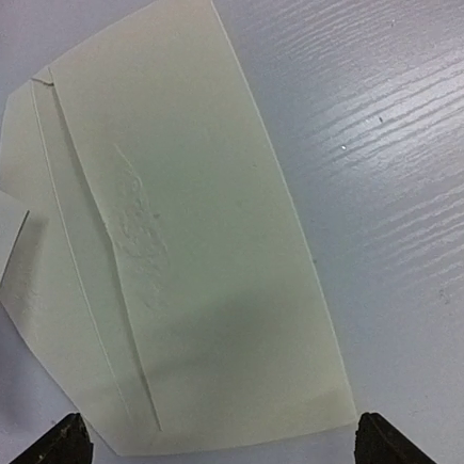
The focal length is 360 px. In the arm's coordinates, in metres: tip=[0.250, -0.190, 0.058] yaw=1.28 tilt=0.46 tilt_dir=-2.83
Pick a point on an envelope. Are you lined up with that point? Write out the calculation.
Envelope: pixel (161, 288)
Going straight down, the gripper lands at: (264, 364)
Gap right in the picture ≈ -0.047 m
Gap up in the picture ≈ 0.031 m
Picture right, in the arm's axes = (cos(yaw), sin(yaw)) = (cos(1.28), sin(1.28)) = (0.287, 0.958)
Picture up, in the arm's axes = (-sin(yaw), cos(yaw)) = (-0.958, 0.287)
Move = gap right × picture right + gap up × picture up = -0.047 × (0.287, 0.958) + 0.031 × (-0.958, 0.287) = (-0.043, -0.036) m
Target = tip + move = (0.250, -0.190) + (-0.043, -0.036) = (0.207, -0.226) m
Length of the move = √((-0.043)² + (-0.036)²) = 0.056 m
Lined up (within 0.02 m)? 0.056 ≥ 0.02, so no
